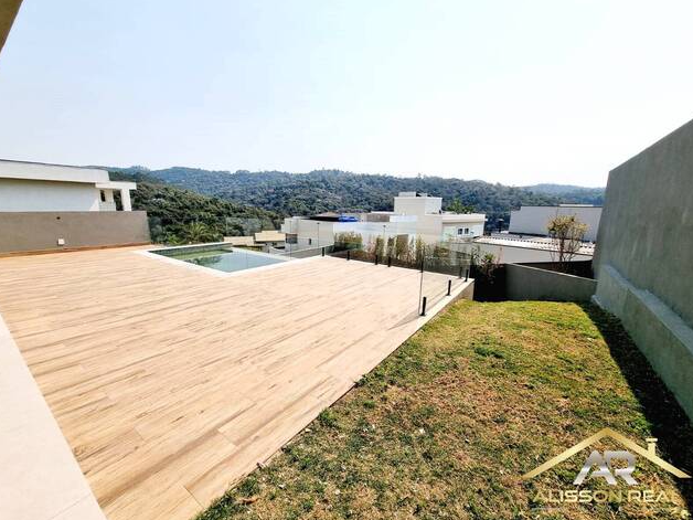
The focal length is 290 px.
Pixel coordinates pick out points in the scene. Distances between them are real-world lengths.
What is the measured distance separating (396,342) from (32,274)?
8.63 m

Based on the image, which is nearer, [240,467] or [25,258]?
[240,467]

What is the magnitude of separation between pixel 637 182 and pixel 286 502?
23.1 feet

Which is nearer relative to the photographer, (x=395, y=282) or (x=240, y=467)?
(x=240, y=467)

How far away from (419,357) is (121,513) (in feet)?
9.52

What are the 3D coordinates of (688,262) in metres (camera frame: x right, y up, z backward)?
(3.51, -0.02, -2.96)

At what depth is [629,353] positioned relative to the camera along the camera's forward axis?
3.45 meters

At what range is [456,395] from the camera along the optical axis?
279cm

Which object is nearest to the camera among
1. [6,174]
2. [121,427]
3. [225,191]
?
[121,427]

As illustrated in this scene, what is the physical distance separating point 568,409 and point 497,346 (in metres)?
1.21

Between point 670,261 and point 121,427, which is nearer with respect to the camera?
point 121,427

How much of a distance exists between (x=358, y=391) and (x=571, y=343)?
299cm

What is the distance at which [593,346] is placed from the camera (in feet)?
12.2

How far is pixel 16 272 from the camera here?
694 cm

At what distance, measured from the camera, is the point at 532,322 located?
4.56 meters

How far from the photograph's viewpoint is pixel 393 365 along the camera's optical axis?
3.30m

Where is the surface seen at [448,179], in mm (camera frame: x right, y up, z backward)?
(24868, 19668, -70060)

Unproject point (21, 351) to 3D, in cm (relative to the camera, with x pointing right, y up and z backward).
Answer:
(-370, -104, -325)

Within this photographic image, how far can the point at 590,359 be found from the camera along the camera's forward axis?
11.1 ft

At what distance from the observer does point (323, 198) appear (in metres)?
53.6

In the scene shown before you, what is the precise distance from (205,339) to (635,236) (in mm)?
6809

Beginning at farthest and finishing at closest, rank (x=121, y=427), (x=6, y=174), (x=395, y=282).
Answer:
(x=6, y=174), (x=395, y=282), (x=121, y=427)

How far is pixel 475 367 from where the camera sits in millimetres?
3282
